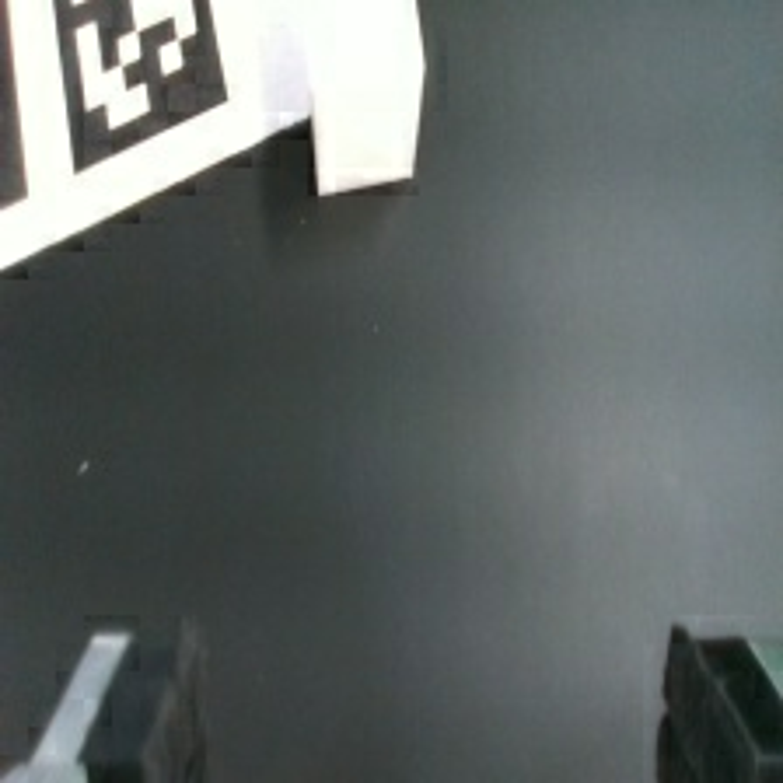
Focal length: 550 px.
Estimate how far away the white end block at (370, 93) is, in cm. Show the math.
True size ≈ 2.9 cm
Opposite edges: (312, 98), (420, 89)
Size in pixels = √((420 − 312)² + (98 − 89)²) = 108 px
Distance from the camera = focal length × true size / size in pixels = 550 × 2.9 / 108 = 14.8 cm
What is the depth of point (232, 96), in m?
0.18
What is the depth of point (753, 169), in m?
0.18
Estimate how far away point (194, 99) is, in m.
0.18
